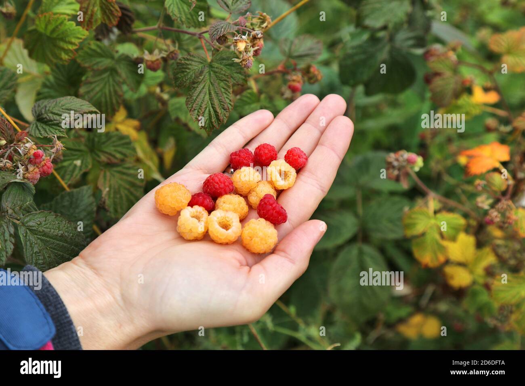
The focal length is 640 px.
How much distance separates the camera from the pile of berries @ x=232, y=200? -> 39.3 cm
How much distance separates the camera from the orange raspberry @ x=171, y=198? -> 37.3 cm
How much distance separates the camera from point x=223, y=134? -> 41.9 cm
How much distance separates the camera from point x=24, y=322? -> 31.5 cm
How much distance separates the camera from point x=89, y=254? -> 35.6 cm
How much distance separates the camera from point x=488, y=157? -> 43.3 cm
